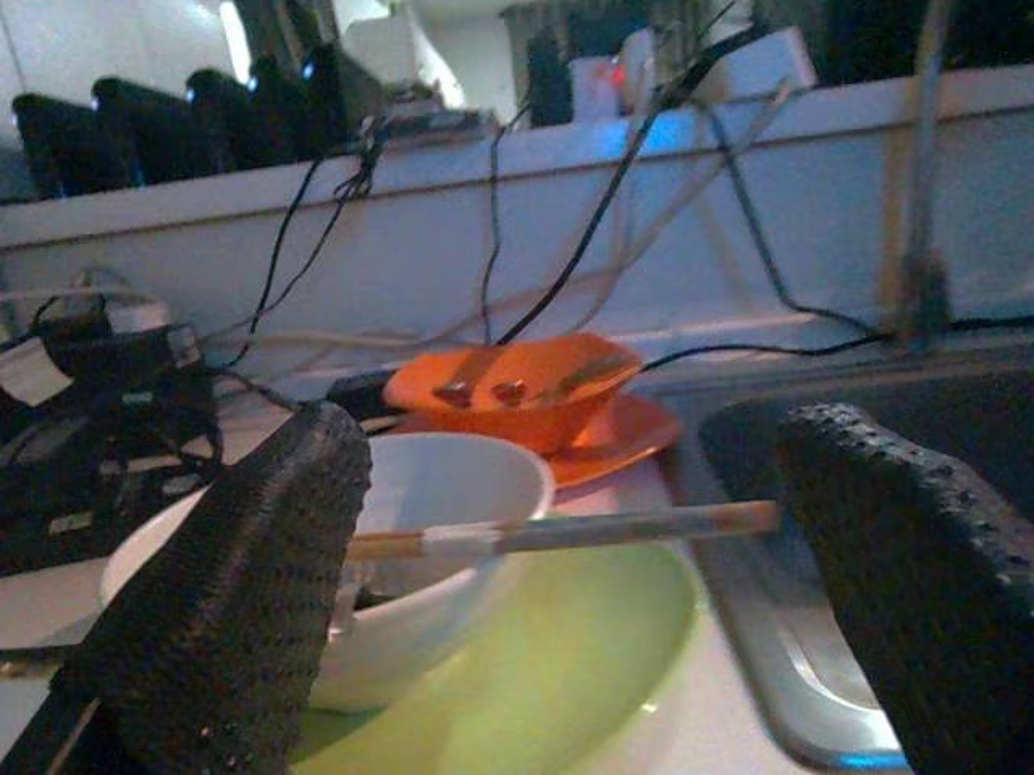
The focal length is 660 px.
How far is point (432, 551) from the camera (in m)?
0.204
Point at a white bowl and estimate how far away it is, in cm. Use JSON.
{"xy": [432, 477], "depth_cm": 30.7}
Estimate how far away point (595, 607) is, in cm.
26.7
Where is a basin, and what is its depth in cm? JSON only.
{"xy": [784, 625], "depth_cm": 25.4}
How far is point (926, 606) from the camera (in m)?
0.067
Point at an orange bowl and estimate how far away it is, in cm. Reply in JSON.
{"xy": [546, 420], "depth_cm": 41.3}
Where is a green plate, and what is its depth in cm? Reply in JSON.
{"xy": [543, 690], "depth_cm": 22.7}
